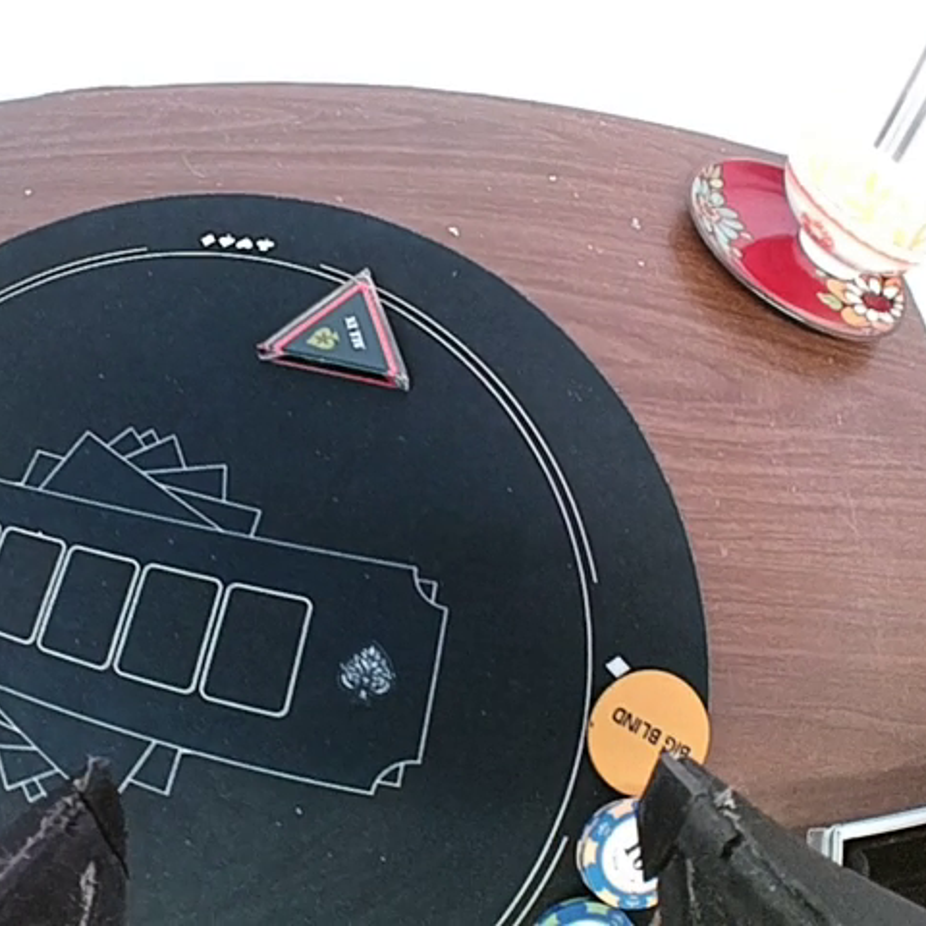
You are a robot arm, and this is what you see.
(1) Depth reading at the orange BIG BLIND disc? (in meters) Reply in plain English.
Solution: 0.214 m, roughly.
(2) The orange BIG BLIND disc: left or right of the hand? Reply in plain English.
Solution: Right, that's it.
